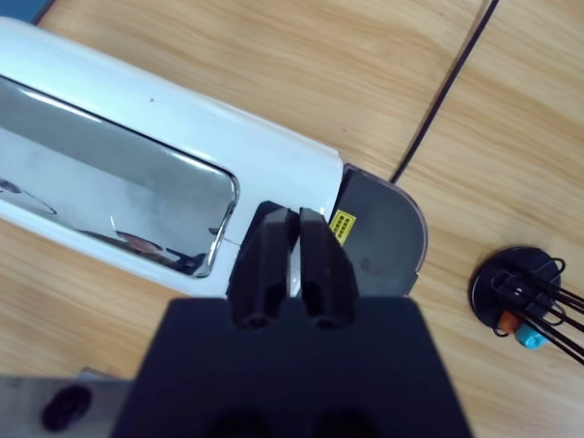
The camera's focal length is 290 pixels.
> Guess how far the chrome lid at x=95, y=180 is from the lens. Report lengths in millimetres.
120mm.
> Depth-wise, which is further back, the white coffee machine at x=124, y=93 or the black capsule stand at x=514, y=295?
The black capsule stand.
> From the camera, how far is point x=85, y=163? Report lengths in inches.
5in.
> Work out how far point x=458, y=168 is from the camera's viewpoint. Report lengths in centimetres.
33cm.
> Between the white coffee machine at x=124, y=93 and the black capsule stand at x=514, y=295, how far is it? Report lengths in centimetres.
42cm.
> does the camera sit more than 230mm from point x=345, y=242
No.
